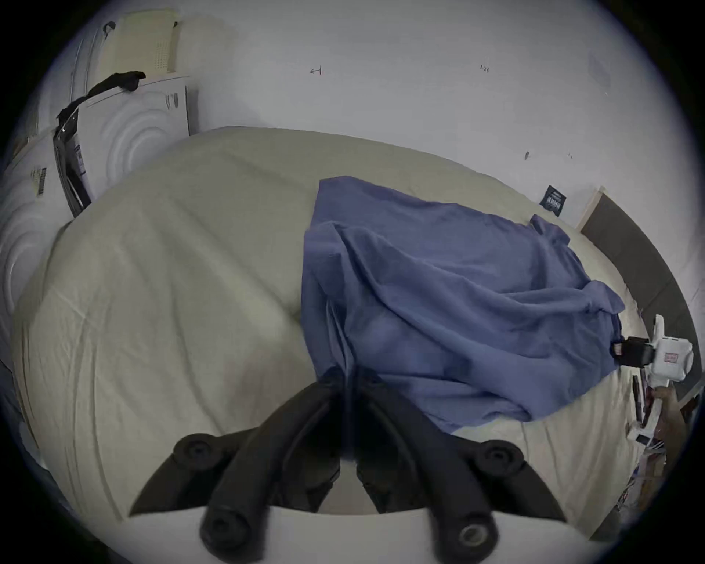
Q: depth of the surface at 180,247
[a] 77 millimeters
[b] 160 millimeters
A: [b] 160 millimeters
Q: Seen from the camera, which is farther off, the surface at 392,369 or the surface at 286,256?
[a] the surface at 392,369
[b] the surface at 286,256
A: [b] the surface at 286,256
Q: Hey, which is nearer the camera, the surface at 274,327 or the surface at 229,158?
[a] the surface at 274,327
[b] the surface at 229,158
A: [a] the surface at 274,327
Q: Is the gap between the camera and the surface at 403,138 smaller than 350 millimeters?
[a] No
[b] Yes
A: [a] No
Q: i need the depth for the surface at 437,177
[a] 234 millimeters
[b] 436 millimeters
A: [b] 436 millimeters
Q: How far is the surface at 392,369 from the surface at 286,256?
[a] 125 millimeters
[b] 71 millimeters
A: [a] 125 millimeters
